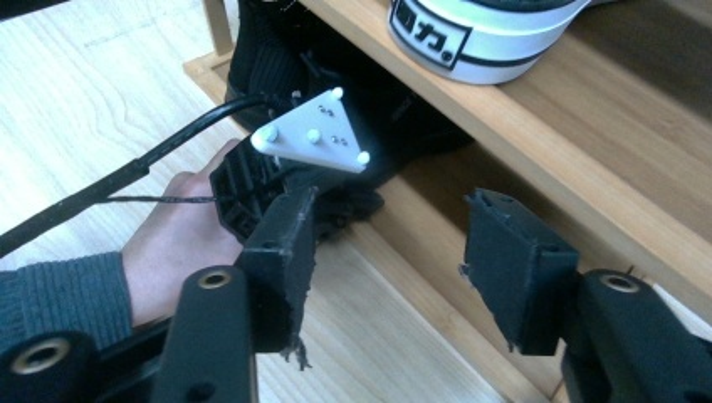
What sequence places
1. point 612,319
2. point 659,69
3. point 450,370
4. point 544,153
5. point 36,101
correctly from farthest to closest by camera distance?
point 36,101
point 450,370
point 659,69
point 544,153
point 612,319

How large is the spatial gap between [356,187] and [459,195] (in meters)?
0.110

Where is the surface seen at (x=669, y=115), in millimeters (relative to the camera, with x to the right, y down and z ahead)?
(139, -38, 160)

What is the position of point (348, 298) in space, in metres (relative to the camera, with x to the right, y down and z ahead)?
(-0.005, 0.077, 0.289)

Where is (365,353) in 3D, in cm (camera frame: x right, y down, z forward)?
(0.7, 11.3, 27.1)

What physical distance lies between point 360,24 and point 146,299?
0.194m

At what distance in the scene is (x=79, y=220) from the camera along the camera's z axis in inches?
11.52

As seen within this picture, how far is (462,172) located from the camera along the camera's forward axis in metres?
0.360

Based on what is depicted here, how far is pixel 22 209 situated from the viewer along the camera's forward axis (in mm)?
292

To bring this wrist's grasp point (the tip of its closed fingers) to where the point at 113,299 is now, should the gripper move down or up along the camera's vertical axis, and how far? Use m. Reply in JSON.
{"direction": "down", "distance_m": 0.050}

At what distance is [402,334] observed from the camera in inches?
11.04

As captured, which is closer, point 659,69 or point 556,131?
point 556,131

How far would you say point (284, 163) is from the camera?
8.07 inches

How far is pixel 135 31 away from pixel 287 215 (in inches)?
17.28

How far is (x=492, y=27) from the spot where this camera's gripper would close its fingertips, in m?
0.077

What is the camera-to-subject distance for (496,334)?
11.23 inches

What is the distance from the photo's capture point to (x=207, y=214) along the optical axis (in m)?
0.228

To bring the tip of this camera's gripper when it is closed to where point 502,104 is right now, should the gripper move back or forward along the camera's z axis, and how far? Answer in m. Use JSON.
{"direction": "forward", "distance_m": 0.030}

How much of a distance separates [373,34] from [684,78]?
0.153 m

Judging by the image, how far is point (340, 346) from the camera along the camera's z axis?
0.888ft

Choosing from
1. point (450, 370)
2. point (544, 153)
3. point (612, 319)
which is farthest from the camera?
point (450, 370)

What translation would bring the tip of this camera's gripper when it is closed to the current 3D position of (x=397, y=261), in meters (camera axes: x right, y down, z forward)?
(0.026, 0.043, 0.189)

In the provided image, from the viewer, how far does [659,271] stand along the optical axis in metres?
0.120

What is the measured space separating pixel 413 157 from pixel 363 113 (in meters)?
0.099

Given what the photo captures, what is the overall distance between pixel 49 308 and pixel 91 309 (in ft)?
0.060

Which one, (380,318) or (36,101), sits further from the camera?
(36,101)

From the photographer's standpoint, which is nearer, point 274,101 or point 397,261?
point 274,101
